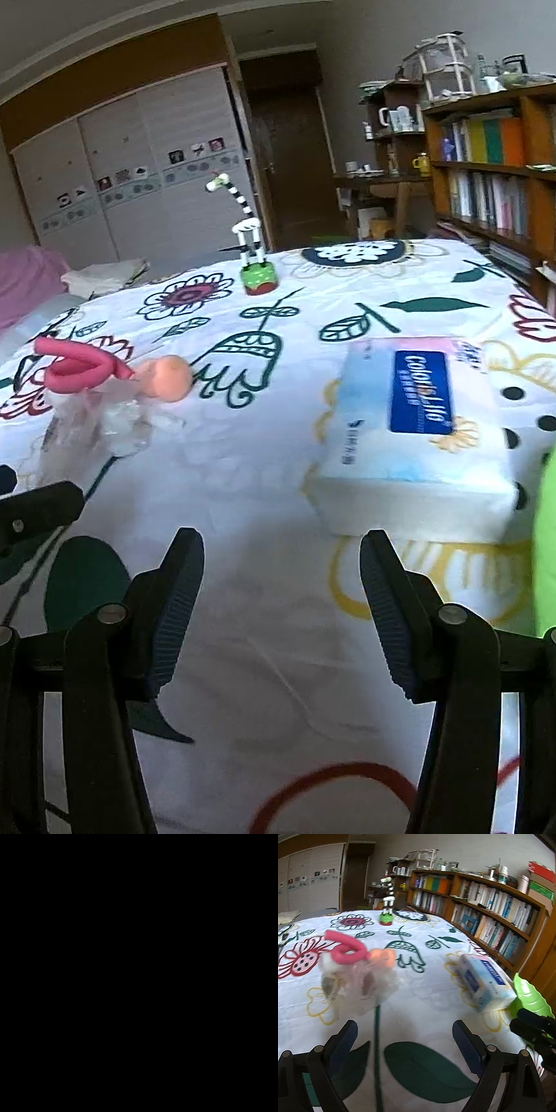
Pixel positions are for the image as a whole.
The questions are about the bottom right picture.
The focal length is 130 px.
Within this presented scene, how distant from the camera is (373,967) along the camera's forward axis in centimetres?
18.5

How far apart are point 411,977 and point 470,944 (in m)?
0.319

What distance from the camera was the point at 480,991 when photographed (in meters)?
0.215

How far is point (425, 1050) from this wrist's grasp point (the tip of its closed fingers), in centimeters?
6.0

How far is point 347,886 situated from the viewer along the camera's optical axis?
3462mm

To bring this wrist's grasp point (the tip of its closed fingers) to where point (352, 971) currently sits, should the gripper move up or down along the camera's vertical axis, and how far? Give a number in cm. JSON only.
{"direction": "up", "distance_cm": 5.0}

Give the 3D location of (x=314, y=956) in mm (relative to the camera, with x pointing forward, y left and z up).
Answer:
(223, 221, 41)

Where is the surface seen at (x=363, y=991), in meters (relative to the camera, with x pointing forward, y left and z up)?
(0.168, 0.072, -0.025)

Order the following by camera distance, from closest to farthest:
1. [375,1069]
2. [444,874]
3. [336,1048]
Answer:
1. [336,1048]
2. [375,1069]
3. [444,874]

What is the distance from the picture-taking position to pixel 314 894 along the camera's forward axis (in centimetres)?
207.2

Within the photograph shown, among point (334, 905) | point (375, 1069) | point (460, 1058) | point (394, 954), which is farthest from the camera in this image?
point (334, 905)

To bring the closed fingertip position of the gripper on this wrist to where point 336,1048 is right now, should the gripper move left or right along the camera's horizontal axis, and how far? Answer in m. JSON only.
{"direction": "left", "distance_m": 0.040}

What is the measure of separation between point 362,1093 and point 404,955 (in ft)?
0.869

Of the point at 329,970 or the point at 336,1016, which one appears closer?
the point at 336,1016

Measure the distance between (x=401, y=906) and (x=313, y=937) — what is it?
1.777 meters

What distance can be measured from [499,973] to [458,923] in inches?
42.04

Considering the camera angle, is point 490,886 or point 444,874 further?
point 444,874

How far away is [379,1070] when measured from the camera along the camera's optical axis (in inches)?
4.50

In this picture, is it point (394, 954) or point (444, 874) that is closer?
point (394, 954)

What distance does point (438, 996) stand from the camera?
22.4 cm

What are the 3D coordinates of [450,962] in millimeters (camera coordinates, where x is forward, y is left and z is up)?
(319, -83, 27)

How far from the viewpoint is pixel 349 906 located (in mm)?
3136

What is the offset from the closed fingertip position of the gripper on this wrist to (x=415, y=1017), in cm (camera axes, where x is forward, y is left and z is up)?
(5.5, -1.0, -1.8)

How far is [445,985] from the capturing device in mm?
251

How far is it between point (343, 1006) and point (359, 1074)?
0.302 feet

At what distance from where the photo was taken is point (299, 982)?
0.167m

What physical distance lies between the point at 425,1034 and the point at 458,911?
4.094ft
